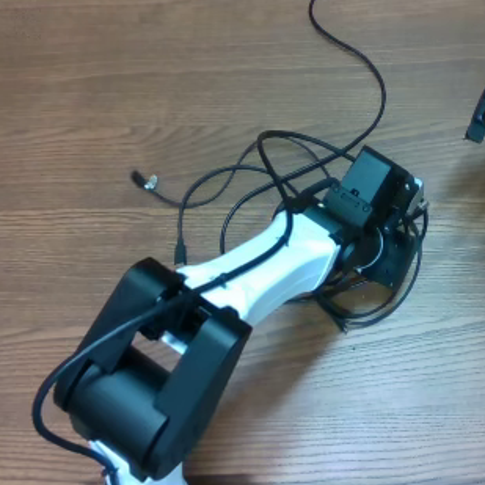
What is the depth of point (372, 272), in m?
0.823
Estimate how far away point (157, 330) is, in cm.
51.3
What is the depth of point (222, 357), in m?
0.458
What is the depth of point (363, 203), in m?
0.709
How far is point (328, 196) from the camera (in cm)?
71.8
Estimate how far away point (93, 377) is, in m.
0.476
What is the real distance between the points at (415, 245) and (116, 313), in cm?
43.2
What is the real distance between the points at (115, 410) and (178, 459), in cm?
6.0
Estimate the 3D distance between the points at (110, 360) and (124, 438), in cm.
5.2
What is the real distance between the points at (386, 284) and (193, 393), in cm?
38.6
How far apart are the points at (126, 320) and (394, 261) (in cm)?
39.8
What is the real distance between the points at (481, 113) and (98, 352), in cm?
50.8
